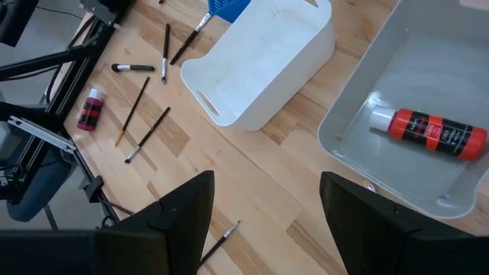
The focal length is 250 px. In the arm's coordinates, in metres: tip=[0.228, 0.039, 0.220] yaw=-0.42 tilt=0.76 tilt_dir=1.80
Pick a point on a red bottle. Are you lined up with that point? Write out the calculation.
Red bottle: at (457, 138)
Spot straight below the gripper: (347, 189)
Error right in the picture ≈ 0.108 m
Error up in the picture ≈ 0.047 m
Picture right, in the arm's axes = (cos(yaw), sin(yaw)) = (cos(-0.42), sin(-0.42)) = (0.913, -0.408)
Picture up, in the arm's axes = (-sin(yaw), cos(yaw)) = (0.408, 0.913)
Move = error right × picture right + error up × picture up = 0.108 × (0.913, -0.408) + 0.047 × (0.408, 0.913) = (0.118, -0.001) m
New position = tip + move = (0.228, 0.039) + (0.118, -0.001) = (0.346, 0.038) m
Length of the move = √(0.118² + (-0.001)²) = 0.118 m
Lined up (within 0.02 m)? 0.118 ≥ 0.02, so no
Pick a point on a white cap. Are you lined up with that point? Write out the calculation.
White cap: at (383, 114)
Spot straight below the gripper: (347, 189)
Error right in the picture ≈ 0.048 m
Error up in the picture ≈ 0.083 m
Picture right, in the arm's axes = (cos(yaw), sin(yaw)) = (cos(-0.42), sin(-0.42)) = (0.913, -0.408)
Picture up, in the arm's axes = (-sin(yaw), cos(yaw)) = (0.408, 0.913)
Move = error right × picture right + error up × picture up = 0.048 × (0.913, -0.408) + 0.083 × (0.408, 0.913) = (0.078, 0.056) m
New position = tip + move = (0.228, 0.039) + (0.078, 0.056) = (0.306, 0.095) m
Length of the move = √(0.078² + 0.056²) = 0.096 m
Lined up (within 0.02 m)? 0.096 ≥ 0.02, so no
